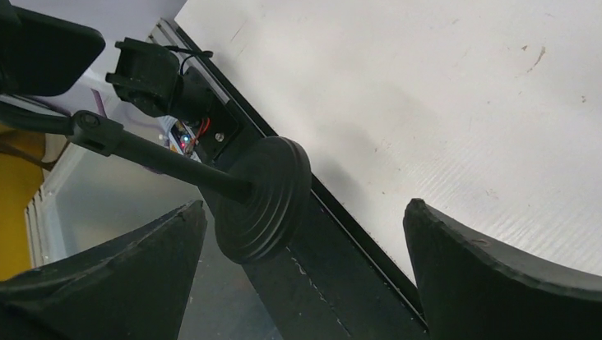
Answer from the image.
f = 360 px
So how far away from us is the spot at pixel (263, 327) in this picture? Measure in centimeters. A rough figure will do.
Estimated at 41 centimeters.
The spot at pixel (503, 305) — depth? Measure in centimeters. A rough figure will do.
Maybe 7 centimeters.
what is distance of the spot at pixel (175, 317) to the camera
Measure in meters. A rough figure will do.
Its depth is about 0.12 meters.
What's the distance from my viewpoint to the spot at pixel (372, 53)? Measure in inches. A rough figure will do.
I'd estimate 16 inches.
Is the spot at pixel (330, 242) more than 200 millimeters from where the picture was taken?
yes
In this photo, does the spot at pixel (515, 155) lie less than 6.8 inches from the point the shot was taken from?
no
